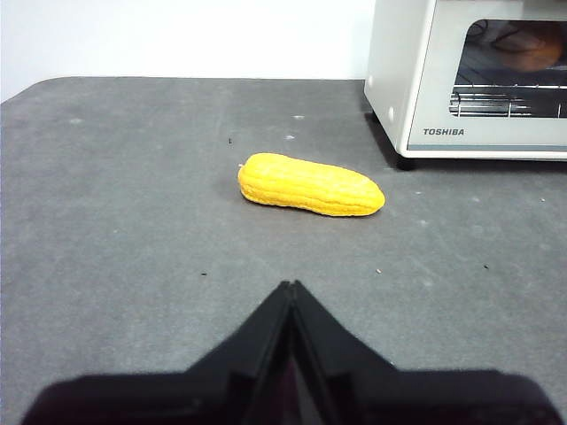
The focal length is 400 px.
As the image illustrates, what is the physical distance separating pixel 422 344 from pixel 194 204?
230 mm

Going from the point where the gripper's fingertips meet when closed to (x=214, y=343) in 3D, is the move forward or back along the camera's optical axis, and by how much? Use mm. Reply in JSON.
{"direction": "forward", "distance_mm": 127}

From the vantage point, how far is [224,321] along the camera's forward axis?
0.263 metres

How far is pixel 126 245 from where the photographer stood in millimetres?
325

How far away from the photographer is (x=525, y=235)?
350 millimetres

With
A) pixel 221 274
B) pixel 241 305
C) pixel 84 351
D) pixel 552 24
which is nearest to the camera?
pixel 84 351

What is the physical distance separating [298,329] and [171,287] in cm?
20.6

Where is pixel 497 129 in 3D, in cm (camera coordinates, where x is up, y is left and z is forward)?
(8.3, -20.7, 40.3)

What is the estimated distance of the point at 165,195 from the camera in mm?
390

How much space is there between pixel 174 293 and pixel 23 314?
0.095 m

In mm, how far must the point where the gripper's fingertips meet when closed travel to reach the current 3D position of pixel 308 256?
196

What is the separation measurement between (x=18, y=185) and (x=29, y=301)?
0.176 metres

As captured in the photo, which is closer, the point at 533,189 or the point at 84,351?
the point at 84,351

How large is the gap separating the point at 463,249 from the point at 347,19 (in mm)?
504

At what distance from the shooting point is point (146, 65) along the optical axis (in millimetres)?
702

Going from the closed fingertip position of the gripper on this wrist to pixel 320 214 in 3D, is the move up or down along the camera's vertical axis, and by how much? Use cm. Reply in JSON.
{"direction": "up", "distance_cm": 2.8}

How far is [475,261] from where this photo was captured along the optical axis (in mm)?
320

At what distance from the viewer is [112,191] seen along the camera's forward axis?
1.285ft

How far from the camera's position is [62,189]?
1.292ft

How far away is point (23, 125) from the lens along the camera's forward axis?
521mm

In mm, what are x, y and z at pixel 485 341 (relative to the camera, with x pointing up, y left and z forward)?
(-81, -124, 256)

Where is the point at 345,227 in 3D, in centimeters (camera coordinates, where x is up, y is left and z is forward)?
(-1.3, -4.9, 35.2)

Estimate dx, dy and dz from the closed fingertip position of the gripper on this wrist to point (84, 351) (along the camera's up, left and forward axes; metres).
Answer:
(-0.053, 0.124, 0.119)

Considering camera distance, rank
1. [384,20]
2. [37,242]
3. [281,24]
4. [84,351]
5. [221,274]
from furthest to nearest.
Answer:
[281,24], [384,20], [37,242], [221,274], [84,351]

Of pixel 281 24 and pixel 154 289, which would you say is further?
pixel 281 24

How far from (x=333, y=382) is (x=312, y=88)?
665 millimetres

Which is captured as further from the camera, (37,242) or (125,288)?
(37,242)
